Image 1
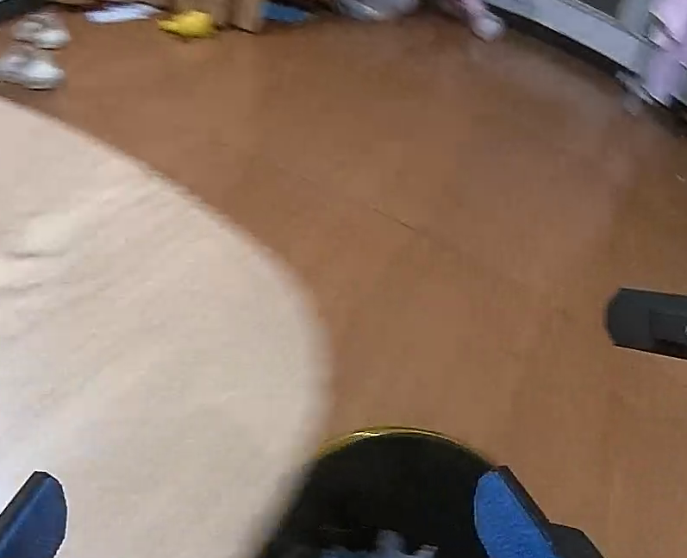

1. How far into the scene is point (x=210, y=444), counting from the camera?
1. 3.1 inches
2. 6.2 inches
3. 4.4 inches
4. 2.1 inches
2
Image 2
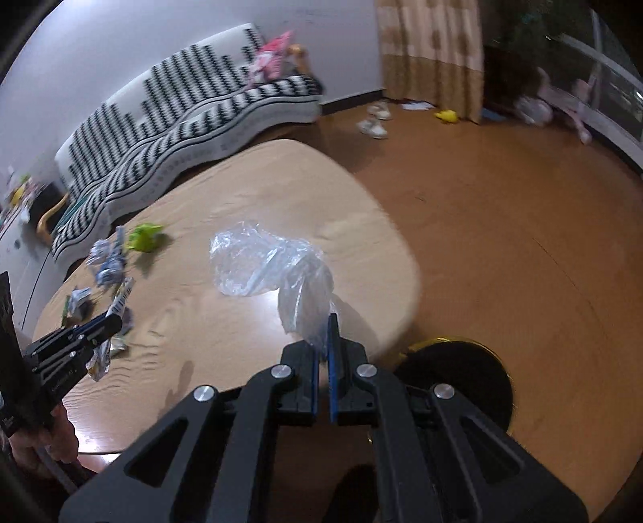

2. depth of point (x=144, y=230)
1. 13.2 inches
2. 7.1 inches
1
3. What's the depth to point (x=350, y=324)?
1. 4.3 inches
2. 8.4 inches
2
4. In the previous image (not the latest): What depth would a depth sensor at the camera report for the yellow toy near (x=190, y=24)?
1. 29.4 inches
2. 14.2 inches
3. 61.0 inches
3
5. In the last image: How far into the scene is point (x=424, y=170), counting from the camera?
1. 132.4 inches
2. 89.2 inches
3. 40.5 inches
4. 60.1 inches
3
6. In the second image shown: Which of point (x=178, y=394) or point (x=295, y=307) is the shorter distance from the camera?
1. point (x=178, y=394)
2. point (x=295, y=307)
2
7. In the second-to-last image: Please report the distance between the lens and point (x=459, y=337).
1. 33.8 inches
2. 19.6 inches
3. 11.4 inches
1
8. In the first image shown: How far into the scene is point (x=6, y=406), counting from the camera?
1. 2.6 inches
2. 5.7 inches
2
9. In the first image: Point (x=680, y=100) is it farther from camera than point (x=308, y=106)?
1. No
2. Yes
2
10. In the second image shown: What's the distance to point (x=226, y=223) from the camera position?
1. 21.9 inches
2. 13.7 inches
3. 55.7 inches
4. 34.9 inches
2
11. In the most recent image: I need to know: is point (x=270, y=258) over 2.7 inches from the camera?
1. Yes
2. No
1
